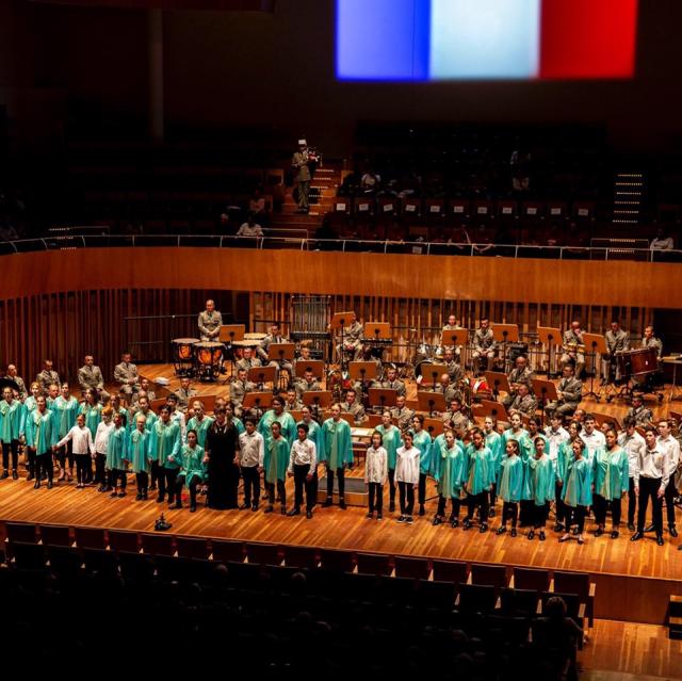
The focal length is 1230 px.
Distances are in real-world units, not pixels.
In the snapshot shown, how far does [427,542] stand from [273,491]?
6.81 ft

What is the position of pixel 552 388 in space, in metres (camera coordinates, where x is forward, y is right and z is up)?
(14.82, 2.56, -0.58)

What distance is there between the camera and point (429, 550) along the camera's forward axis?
12.7 meters

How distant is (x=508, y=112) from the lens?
2355 cm

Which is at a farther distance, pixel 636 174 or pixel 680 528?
pixel 636 174

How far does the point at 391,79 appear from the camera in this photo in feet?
77.9

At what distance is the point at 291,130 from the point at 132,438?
11.9 m

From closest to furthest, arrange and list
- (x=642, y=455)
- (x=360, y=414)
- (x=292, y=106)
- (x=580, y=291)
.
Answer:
(x=642, y=455) → (x=360, y=414) → (x=580, y=291) → (x=292, y=106)

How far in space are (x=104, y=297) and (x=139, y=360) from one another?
3.96 ft

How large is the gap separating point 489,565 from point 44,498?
5.78 metres

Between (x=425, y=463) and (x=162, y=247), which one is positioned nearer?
(x=425, y=463)

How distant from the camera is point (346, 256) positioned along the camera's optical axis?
20125 millimetres

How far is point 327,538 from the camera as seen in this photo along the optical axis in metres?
13.0

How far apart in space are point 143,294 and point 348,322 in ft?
15.8

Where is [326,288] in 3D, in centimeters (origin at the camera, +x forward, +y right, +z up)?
(2030, -24, 87)

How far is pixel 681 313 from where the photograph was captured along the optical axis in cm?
1909

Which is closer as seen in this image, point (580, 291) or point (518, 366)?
point (518, 366)

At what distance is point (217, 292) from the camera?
21406mm

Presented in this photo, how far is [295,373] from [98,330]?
17.8 feet

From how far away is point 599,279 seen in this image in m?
19.0

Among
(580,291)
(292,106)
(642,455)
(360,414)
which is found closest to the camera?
(642,455)

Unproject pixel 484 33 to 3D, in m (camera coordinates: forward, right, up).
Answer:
(22.88, 2.68, 5.73)

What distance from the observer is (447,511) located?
13930mm
